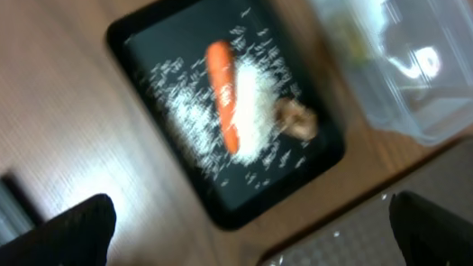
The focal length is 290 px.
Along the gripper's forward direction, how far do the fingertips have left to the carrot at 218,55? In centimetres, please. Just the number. 26.9
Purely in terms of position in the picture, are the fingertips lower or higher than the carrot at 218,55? lower
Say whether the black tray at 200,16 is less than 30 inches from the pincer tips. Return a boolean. true
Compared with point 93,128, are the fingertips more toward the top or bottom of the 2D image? bottom
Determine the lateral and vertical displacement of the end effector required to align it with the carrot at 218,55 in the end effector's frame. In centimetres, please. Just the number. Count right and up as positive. -4.2, -3.0
